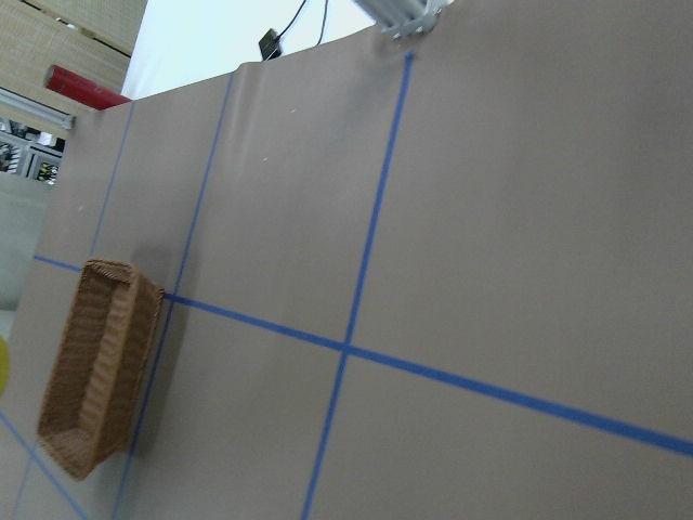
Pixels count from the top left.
- depth reading for the spot at x=103, y=387 (cm): 90.2
- camera-to-spot at x=399, y=273 distance (cm): 54.1
- the spot at x=213, y=439 depth from viewpoint (cm): 68.6
